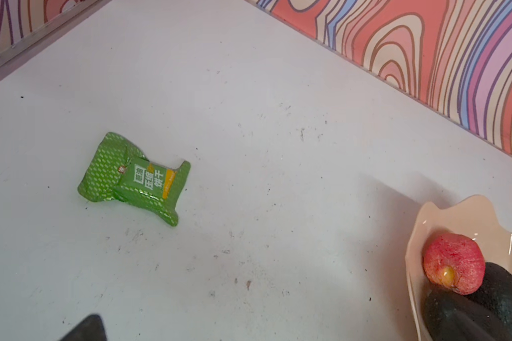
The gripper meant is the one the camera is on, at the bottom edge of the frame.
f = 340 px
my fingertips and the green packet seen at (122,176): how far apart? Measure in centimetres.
25.5 centimetres

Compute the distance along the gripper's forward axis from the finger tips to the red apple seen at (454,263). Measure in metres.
0.198 metres

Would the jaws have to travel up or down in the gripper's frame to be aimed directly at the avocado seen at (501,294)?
down

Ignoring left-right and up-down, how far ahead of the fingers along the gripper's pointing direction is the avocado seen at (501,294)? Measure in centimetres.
18.1 centimetres

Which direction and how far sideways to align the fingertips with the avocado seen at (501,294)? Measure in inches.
right by 9.6 inches

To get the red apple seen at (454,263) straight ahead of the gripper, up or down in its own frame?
down

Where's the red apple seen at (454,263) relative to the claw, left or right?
right

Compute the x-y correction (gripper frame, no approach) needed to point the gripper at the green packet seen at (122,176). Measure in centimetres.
left by 13.2 centimetres, down by 7.5 centimetres

